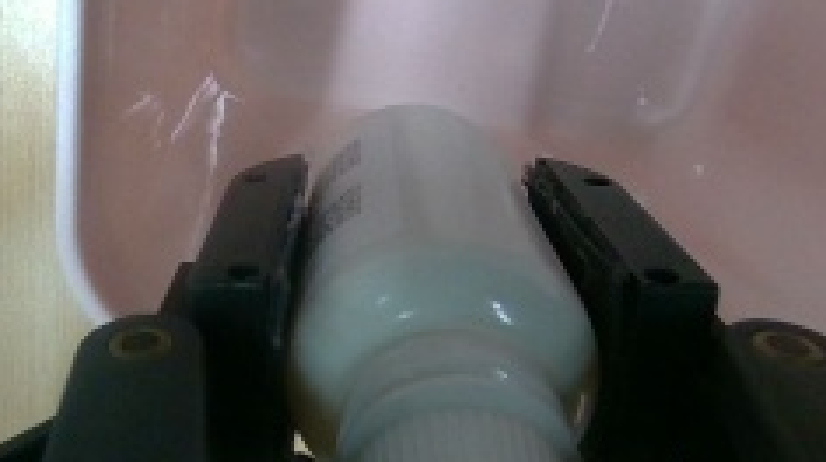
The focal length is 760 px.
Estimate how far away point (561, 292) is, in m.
0.08
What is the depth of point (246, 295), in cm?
7.5
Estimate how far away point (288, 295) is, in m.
0.08
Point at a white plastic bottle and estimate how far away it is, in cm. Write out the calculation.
Location: (442, 341)
Opposite edges: (292, 357), (593, 357)
Size in pixels = 593 − 292 = 301 px
Physical size ≈ 3.0 cm
Distance from the camera = focal length × physical size ÷ size in pixels = 760 × 3.0 ÷ 301 = 7.6 cm
